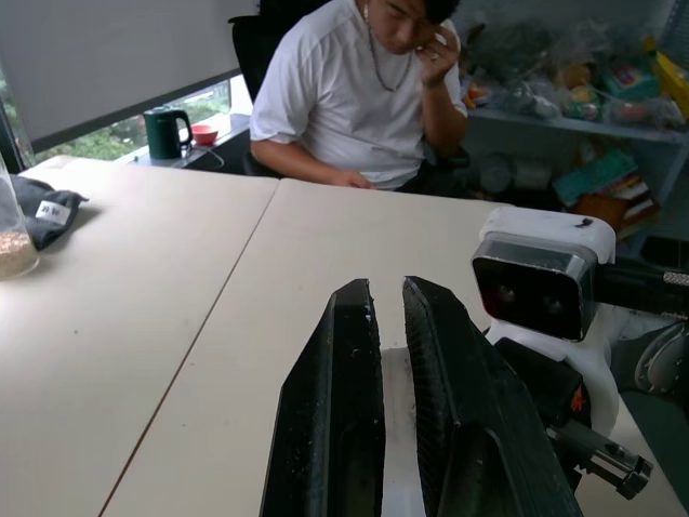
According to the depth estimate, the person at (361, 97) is 37.6 in from the camera.
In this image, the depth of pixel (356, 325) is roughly 2.9 in.
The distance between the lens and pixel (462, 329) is 2.9 in.
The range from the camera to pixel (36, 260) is 18.1 in.
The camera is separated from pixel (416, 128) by 41.5 in.
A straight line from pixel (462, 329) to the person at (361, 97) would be 37.6 in long.
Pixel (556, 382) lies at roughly 6.2 in from the camera.
